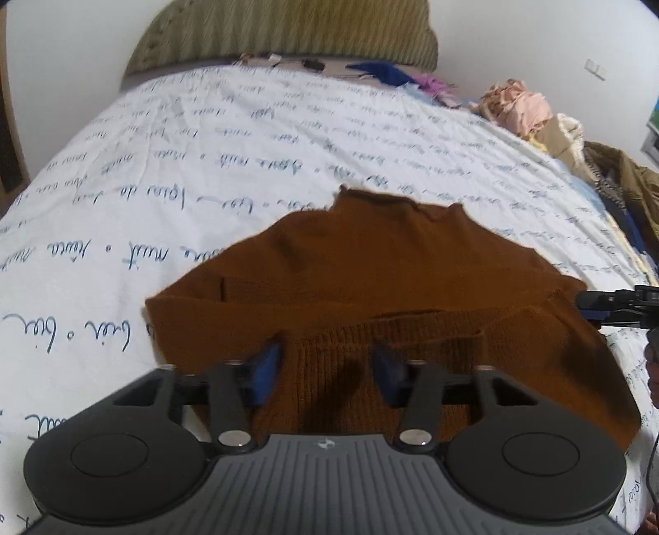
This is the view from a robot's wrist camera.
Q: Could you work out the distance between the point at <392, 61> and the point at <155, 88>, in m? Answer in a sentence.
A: The segment joining the point at <392, 61> and the point at <155, 88> has a length of 1.598 m.
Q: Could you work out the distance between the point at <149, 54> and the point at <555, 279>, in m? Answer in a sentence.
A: The segment joining the point at <149, 54> and the point at <555, 279> has a length of 1.152 m.
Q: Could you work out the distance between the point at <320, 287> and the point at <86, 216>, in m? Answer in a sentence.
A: The segment joining the point at <320, 287> and the point at <86, 216> has a length of 0.204 m.
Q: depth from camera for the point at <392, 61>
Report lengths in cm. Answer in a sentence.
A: The point at <392, 61> appears at a camera distance of 152.0 cm.
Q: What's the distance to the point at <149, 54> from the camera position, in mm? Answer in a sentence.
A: Measured from the camera, the point at <149, 54> is 666 mm away.
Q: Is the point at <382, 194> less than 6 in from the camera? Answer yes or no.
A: no
